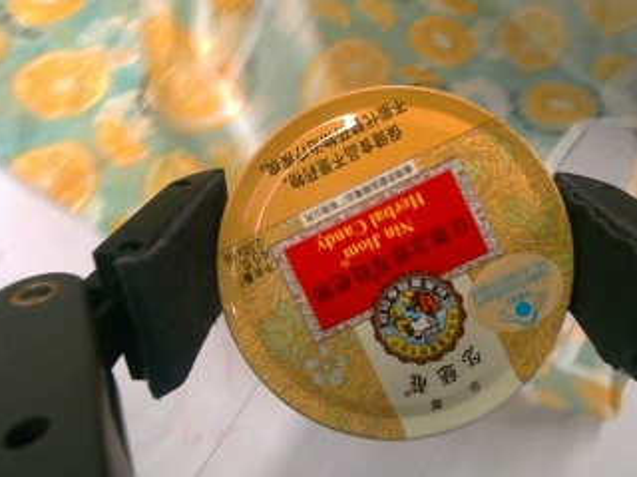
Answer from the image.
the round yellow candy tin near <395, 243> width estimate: 66 mm
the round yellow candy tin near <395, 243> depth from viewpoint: 79 mm
